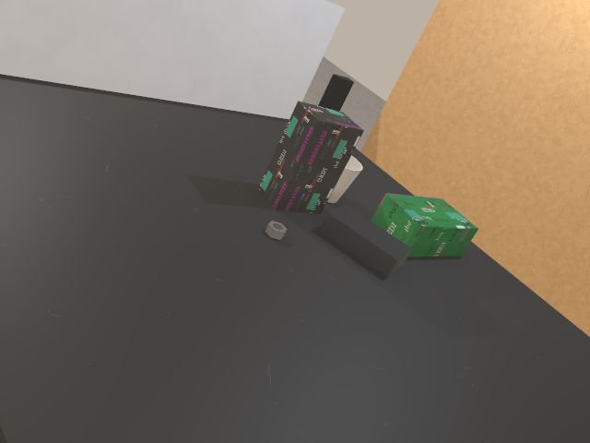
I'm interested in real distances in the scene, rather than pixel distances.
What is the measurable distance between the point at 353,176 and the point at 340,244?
0.157 metres

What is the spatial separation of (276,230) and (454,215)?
0.396 m

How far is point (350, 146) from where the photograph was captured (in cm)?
95.2

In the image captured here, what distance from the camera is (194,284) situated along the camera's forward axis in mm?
695

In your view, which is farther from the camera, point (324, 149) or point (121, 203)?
point (324, 149)

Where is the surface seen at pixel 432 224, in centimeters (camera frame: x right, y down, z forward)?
(23.1, 0.5, 101.0)

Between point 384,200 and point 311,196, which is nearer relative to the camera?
point 311,196

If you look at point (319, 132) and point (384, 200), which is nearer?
point (319, 132)

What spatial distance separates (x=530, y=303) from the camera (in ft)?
3.529

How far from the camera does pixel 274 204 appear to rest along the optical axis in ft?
3.135

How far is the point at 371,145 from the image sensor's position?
64.10 inches

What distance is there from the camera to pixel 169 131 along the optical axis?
1.036m

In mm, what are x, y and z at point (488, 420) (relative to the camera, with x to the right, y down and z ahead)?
(228, 235, 711)

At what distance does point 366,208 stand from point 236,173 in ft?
0.865

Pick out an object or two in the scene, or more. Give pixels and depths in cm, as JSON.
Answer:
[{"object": "nut", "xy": [276, 230], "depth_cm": 86.3}, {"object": "box", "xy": [310, 159], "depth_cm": 92.4}]

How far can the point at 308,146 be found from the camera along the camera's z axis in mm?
907

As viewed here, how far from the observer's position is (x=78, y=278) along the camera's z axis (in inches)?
24.45

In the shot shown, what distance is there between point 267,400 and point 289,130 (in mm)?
470
